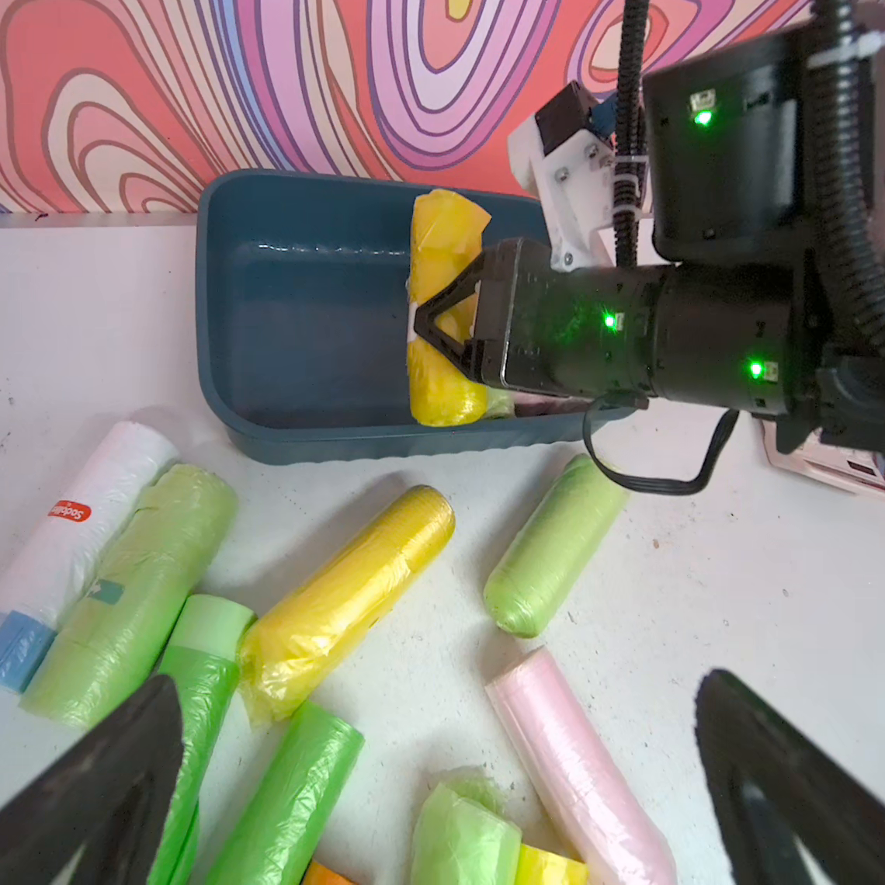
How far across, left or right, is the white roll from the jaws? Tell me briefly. 203 millimeters to the left, roughly.
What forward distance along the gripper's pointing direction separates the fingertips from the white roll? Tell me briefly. Looks like 170 millimeters.
